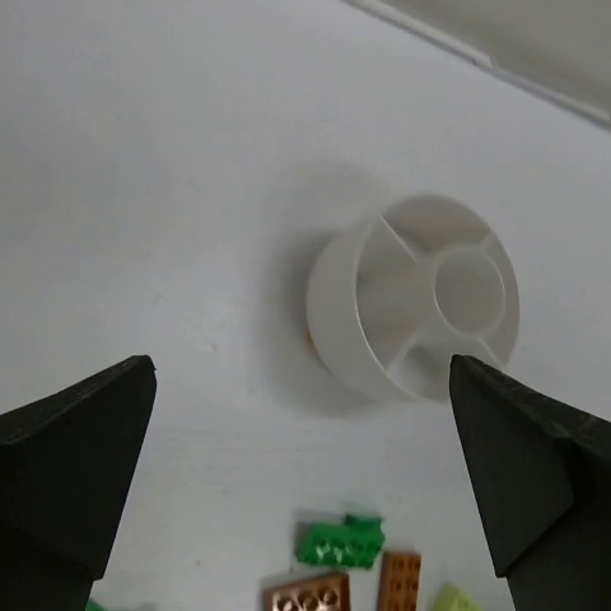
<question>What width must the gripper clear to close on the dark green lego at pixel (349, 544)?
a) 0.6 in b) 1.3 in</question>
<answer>b)</answer>
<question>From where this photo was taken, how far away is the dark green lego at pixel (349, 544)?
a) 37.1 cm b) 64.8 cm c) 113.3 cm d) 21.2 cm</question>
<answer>a)</answer>
